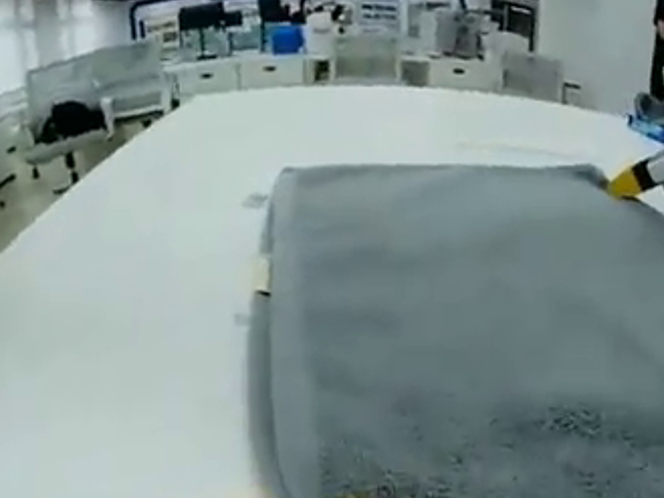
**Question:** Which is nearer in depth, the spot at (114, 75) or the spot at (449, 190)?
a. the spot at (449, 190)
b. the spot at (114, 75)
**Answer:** a

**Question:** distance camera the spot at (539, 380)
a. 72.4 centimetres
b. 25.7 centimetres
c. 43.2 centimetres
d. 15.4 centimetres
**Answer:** d

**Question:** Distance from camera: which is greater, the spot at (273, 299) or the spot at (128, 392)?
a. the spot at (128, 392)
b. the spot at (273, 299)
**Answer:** b

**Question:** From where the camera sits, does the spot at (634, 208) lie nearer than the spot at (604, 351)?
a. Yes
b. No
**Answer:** b

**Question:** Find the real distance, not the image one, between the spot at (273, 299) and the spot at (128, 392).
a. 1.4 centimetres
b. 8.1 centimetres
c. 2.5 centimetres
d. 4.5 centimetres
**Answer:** b

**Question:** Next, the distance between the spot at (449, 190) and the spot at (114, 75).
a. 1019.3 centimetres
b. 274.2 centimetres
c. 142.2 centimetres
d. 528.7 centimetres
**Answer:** b

